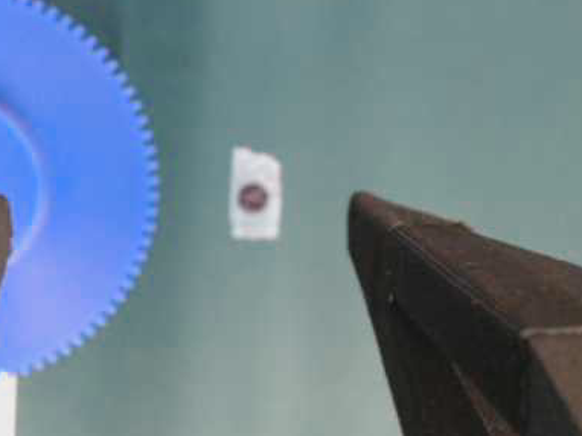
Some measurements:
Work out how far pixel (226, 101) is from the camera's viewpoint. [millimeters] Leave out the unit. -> 329
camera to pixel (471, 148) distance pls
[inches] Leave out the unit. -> 13.6
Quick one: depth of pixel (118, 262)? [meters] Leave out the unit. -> 0.277
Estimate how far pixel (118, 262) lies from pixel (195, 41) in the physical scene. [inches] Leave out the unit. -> 3.5
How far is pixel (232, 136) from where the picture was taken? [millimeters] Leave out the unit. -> 331
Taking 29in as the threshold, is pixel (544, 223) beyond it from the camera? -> No
